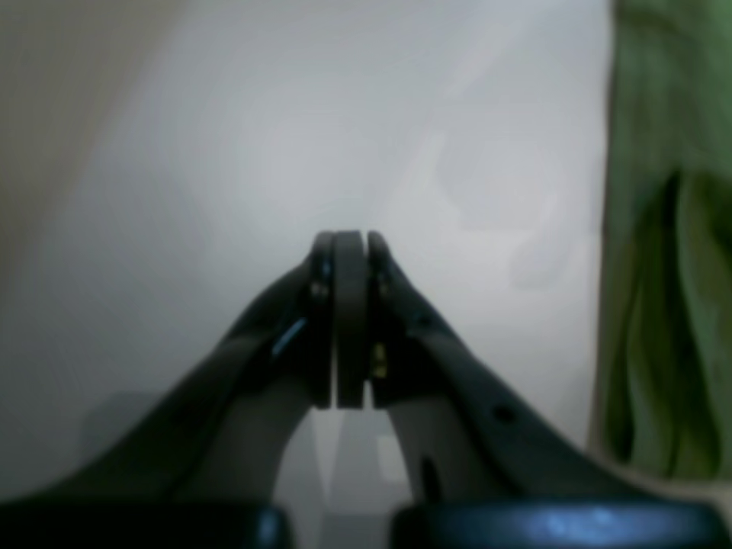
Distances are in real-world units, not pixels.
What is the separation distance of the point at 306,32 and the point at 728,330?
0.20 meters

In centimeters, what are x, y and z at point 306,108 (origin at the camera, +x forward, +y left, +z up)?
(17.0, 2.5, 6.8)

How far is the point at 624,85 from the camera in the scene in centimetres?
16.6

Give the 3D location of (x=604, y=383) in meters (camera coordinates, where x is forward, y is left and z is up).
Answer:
(0.155, -0.087, -0.040)

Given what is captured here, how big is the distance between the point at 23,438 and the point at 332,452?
0.12m

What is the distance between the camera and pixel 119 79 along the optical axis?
0.573 feet

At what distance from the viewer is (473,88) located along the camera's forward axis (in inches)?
6.61

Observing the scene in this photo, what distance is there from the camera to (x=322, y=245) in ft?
0.37

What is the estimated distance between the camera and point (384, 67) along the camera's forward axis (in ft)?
0.56

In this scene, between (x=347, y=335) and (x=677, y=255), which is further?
(x=677, y=255)

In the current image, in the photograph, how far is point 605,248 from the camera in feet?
0.53

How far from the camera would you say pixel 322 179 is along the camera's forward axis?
167 millimetres

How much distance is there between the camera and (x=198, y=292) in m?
0.16

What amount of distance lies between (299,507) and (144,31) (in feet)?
0.69

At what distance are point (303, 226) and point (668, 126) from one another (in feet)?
0.48

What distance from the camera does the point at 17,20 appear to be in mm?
179

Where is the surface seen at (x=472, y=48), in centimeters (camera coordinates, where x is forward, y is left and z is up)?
(16.9, -4.2, 9.1)

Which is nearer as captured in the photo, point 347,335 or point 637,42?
point 347,335

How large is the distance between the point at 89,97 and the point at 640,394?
0.25 metres

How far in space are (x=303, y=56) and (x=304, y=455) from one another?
162 millimetres
